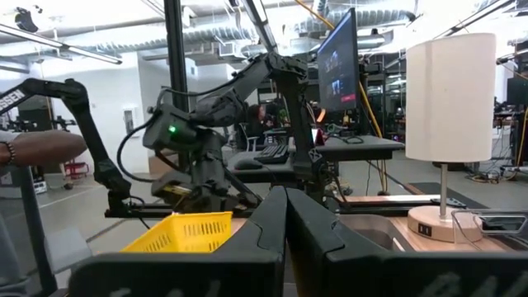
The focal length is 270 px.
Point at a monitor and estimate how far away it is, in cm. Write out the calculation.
Pixel: (338, 66)
Opposite edges: (336, 26), (339, 109)
Size in the image = sqrt((339 - 336)^2 + (109 - 26)^2) = 83 px
True size ≈ 36.2 cm
Depth = focal length * true size / size in the image = 270 * 36.2 / 83 = 117.8 cm
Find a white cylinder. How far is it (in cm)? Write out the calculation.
Pixel: (450, 61)
Opposite edges: (449, 161), (451, 36)
Size in the image = sqrt((451 - 449)^2 + (161 - 36)^2) = 125 px
True size ≈ 23.8 cm
Depth = focal length * true size / size in the image = 270 * 23.8 / 125 = 51.4 cm
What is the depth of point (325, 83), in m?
1.426
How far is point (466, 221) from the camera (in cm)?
56.6
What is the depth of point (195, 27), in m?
4.387
